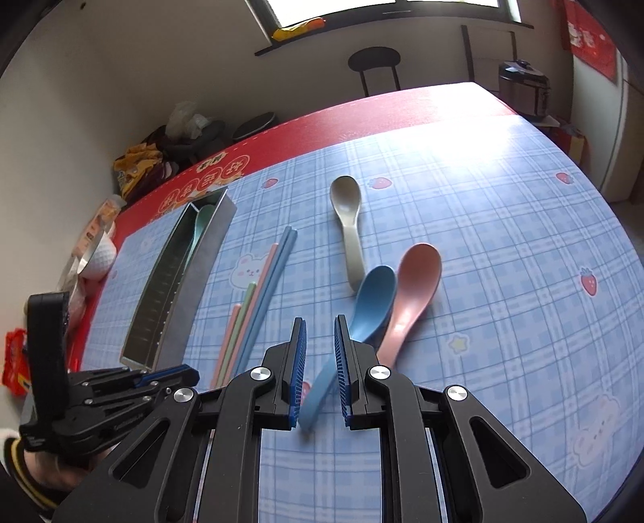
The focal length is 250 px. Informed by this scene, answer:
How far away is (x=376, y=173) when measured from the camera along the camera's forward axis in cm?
30.4

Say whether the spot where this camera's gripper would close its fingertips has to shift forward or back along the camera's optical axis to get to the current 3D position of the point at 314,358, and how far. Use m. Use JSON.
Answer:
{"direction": "forward", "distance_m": 0.073}

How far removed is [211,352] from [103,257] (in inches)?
19.91

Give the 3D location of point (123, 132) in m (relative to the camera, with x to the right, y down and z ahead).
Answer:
(-1.037, -0.721, 0.879)

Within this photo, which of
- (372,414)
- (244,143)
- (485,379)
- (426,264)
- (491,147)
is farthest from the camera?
(244,143)

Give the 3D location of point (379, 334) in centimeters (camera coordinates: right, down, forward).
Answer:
(4.7, 5.1, 18.2)

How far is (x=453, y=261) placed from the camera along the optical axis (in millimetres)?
202

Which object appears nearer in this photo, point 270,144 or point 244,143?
point 270,144

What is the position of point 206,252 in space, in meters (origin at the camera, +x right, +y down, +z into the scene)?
(-0.146, -0.020, 0.305)

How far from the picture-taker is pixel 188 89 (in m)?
0.933

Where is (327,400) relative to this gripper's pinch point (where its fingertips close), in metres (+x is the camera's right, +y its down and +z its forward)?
(0.007, 0.069, 0.048)

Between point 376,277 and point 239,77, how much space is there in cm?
127.2

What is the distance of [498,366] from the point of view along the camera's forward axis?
0.140 meters

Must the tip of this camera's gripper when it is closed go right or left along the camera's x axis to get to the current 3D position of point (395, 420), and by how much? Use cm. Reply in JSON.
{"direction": "right", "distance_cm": 2.1}

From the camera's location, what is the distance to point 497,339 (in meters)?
0.151

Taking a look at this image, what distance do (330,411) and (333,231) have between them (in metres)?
0.184

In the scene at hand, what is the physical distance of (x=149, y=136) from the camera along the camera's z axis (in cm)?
94.8

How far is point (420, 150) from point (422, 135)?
0.047 metres

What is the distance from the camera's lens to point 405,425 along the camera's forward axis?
5.5 cm

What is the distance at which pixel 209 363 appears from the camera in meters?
0.235

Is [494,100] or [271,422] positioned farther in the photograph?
[494,100]

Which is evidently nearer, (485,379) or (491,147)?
(485,379)

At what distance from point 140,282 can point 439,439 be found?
495mm

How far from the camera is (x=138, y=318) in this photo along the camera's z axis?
27.0cm

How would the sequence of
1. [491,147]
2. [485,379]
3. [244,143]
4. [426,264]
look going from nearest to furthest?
[485,379], [426,264], [491,147], [244,143]

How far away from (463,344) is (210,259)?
30.6 centimetres

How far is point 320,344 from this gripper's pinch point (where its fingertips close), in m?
0.083
